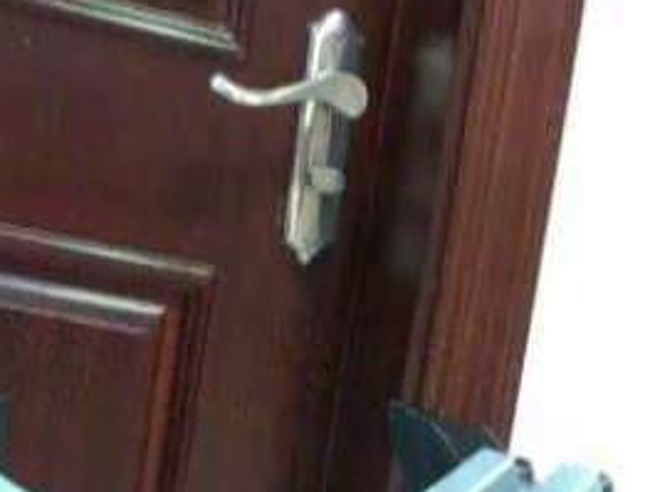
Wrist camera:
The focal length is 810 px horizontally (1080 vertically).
Estimate, in the real 3D scene, the distance from pixel 411,189 to pixel 275,35.
A) 1 centimetre
B) 14 centimetres
C) 6 centimetres
D) 3 centimetres

B) 14 centimetres

From this vantage point, how far off is pixel 411,189?
A) 64 centimetres
B) 123 centimetres

A) 64 centimetres

Can you tell how far pixel 609,18 is from the camera?
A) 34 centimetres
B) 62 centimetres
C) 18 centimetres

B) 62 centimetres

Depth reading at pixel 418,85?
A) 19 centimetres
B) 65 centimetres
C) 43 centimetres
D) 29 centimetres

B) 65 centimetres

Give the 3D distance separating pixel 137,374 and pixel 310,171.
A) 10 centimetres
B) 18 centimetres
C) 59 centimetres
D) 33 centimetres

B) 18 centimetres

distance from camera to pixel 260,292?
A) 34 centimetres
B) 67 centimetres
C) 131 centimetres
D) 17 centimetres

B) 67 centimetres

Distance from pixel 260,292 to pixel 609,18?
A) 16 centimetres
B) 30 centimetres

B) 30 centimetres

